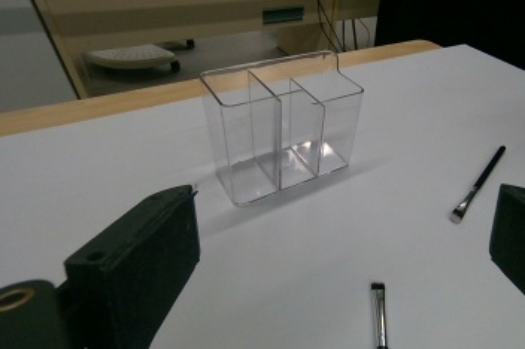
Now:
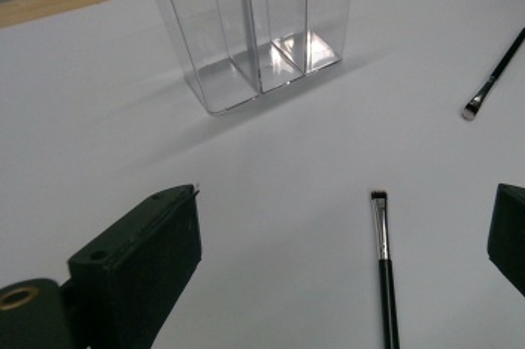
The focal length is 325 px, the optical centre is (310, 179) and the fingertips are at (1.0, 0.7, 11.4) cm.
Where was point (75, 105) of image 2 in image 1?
[121, 188]
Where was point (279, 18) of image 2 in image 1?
[298, 128]
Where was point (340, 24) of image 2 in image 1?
[348, 135]
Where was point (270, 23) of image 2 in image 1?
[291, 131]
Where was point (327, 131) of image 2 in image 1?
[334, 227]
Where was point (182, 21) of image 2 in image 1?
[225, 123]
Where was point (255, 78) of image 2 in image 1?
[276, 176]
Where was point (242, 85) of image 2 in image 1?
[264, 182]
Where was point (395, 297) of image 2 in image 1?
out of view
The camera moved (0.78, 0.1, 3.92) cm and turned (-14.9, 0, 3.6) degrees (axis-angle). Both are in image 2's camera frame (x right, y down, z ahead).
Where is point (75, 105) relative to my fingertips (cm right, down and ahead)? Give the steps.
Same point in image 1: (121, 188)
Lens distortion: small
With the camera's turn undone = (121, 188) rotated by (14.9, 0, -3.6) degrees = (115, 114)
Parallax in x = 115 − 75 = 40 px
Pixels from centre = 115 − 310 = -195 px
Depth = (focal length × move right − pixels from centre × move ahead) / parallax = (325 × 0.78 − (-195) × 3.92) / 40 = (253.5 − (-764.4)) / 40 = 1017.9 / 40 = 25.4 cm
Right of the camera ≈ -18.6 cm
Down from the camera ≈ -5.9 cm
Offset = (right, down, depth) − fingertips = (-18.6, -5.9, 25.4) − (1.0, 0.7, 11.4) = (-19.6, -6.6, 14.0) cm
Between the fingers? no
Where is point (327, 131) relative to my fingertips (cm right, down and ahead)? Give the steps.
Same point in image 1: (334, 227)
Lens distortion: small
With the camera's turn undone = (334, 227) rotated by (14.9, 0, -3.6) degrees = (334, 140)
Parallax in y = 140 − 131 = 9 px, too small to triangulate
Estimated depth ≈ 24.0 cm
Right of the camera = (x − centre x) × depth / focal length = (327 − 310) × 24.0 / 325 = 1.3 cm
Down from the camera = (y − centre y) × depth / focal length = (131 − 179) × 24.0 / 325 = -3.5 cm
Offset = (right, down, depth) − fingertips = (1.3, -3.5, 24.0) − (1.0, 0.7, 11.4) = (0.3, -4.2, 12.6) cm
Between the fingers? no
